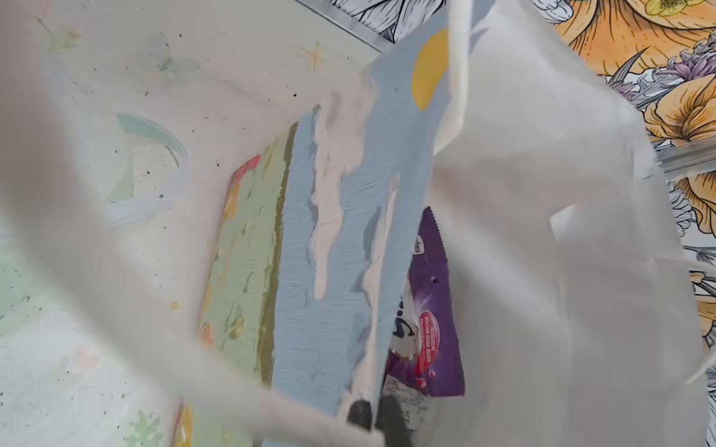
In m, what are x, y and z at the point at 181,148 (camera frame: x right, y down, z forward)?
(-0.143, -0.058, 0.324)

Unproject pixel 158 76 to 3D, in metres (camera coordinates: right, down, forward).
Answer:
(-0.164, -0.114, 0.324)

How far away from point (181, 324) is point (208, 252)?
0.176ft

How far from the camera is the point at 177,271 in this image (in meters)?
0.306

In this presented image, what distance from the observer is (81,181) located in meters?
0.283

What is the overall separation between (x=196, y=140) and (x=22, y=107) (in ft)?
0.360

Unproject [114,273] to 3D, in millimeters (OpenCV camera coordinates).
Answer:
(-167, 31, 279)

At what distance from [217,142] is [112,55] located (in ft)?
0.316

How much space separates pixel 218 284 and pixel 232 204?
0.200ft

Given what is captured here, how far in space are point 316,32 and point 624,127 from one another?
342 mm

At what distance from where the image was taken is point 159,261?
30.1cm

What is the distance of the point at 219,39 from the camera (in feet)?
1.174

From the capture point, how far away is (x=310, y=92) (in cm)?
40.1

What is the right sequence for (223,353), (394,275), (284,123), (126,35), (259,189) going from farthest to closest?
(284,123) > (126,35) > (259,189) > (223,353) > (394,275)

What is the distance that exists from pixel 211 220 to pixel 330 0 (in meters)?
0.295

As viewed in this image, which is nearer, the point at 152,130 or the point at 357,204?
the point at 357,204

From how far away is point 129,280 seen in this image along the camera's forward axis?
284 millimetres

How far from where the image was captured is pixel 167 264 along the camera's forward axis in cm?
30.3

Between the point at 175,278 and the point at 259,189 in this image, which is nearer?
the point at 259,189

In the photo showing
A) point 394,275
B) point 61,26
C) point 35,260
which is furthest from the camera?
point 61,26

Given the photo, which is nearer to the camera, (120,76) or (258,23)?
(120,76)

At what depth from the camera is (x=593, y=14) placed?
42.5 cm

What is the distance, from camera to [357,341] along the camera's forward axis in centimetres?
10.2
